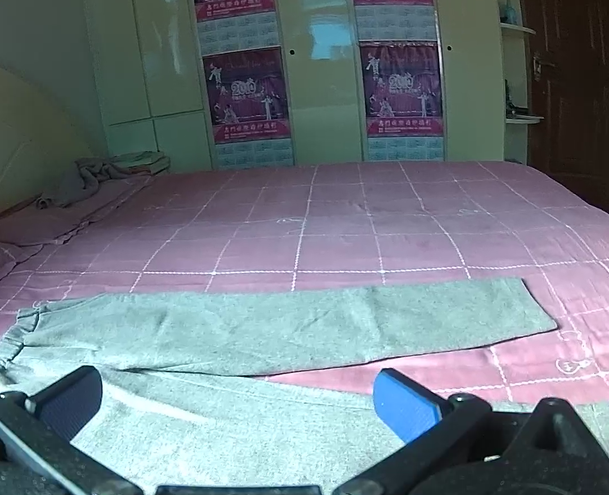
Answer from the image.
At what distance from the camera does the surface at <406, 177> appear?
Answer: 1.27 meters
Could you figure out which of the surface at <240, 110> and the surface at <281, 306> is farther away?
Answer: The surface at <240, 110>
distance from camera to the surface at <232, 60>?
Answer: 1.84 meters
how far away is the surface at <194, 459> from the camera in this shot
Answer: 0.38 meters
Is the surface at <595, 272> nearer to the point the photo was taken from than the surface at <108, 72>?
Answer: Yes
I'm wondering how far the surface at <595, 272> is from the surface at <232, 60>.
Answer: 1.77 meters
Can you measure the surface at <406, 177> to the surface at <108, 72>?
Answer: 1.60 meters
